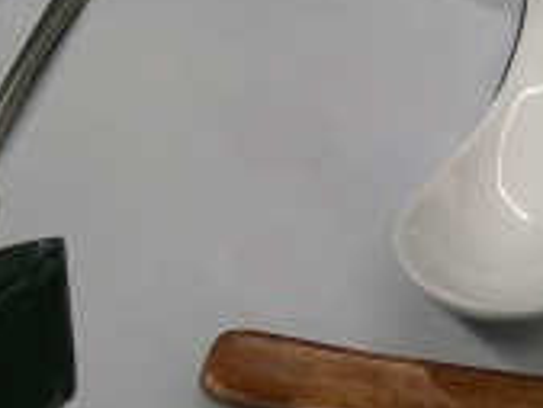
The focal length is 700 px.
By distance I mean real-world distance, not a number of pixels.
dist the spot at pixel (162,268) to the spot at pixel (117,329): 18 mm
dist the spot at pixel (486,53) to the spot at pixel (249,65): 70 mm
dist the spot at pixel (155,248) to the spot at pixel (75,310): 23 mm
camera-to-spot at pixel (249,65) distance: 213 mm
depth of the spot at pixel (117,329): 160 mm
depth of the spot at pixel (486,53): 194 mm
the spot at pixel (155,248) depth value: 173 mm
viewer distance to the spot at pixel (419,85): 191 mm
